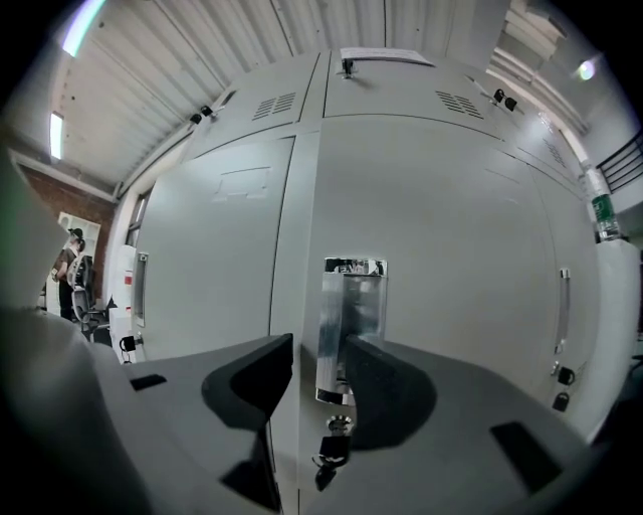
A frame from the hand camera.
Please report the distance between the lens and point (377,164). (in metres) A rough figure will do. Answer in a sentence.
The z-distance from the camera to point (377,164) is 0.12 m.
How distant is the locker handle at pixel (340,312) from point (200,233) in metres? A rough figure will do. Answer in a sentence. Write "NOT_FOUND" for anything that's not in the picture.
Taking depth into account, point (200,233) and the locker handle at pixel (340,312) are 0.17 m apart.
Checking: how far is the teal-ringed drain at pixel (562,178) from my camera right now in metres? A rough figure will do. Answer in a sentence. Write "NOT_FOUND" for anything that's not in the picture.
NOT_FOUND
Quick check: how far is point (315,371) from point (342,149) in metres? A rough figure will do. Answer in a sentence.
The Euclidean distance from point (315,371) to point (342,149) measures 0.20 m.
